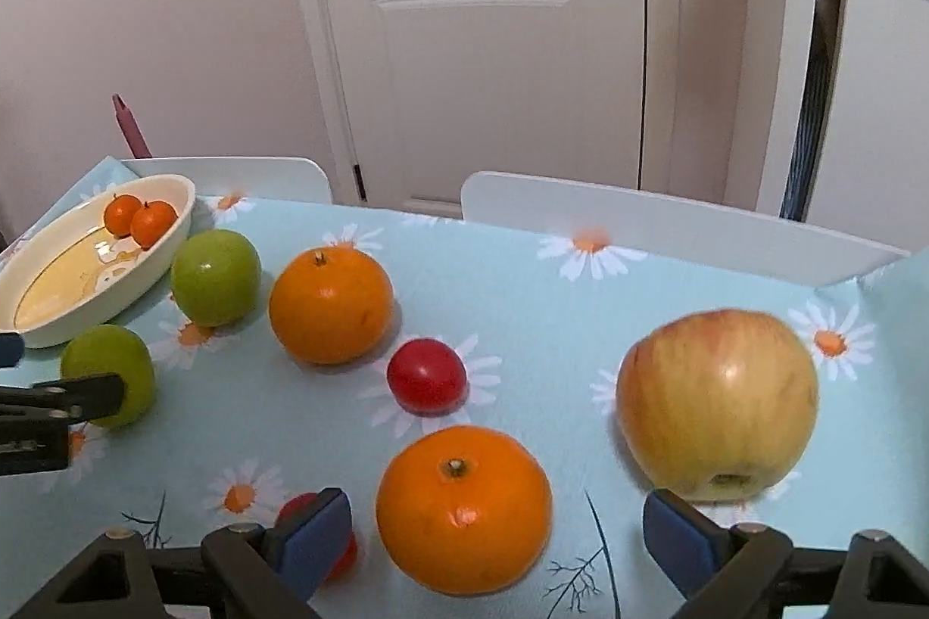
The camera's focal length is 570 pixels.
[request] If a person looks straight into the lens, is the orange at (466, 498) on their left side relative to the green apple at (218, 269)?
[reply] Yes
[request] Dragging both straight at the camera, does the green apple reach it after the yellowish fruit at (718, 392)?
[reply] Yes
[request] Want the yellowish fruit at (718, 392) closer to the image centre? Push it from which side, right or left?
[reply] Right
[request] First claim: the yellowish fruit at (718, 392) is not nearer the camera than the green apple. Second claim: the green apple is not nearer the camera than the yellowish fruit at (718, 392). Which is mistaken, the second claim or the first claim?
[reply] The first claim
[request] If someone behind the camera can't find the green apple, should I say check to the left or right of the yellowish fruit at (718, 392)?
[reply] Left
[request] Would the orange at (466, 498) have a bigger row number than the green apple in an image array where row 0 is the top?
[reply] Yes
